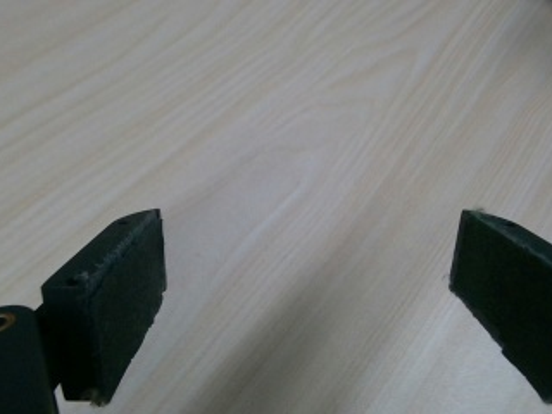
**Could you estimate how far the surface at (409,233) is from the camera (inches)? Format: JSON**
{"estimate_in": 7.0}

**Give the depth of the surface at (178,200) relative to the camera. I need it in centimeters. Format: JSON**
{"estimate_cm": 18.1}

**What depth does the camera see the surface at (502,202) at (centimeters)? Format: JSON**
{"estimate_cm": 18.8}

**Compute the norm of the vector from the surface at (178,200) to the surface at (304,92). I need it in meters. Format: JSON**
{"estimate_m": 0.097}

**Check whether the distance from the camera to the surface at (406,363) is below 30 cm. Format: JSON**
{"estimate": true}

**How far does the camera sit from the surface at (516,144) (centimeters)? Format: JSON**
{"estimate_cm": 20.7}

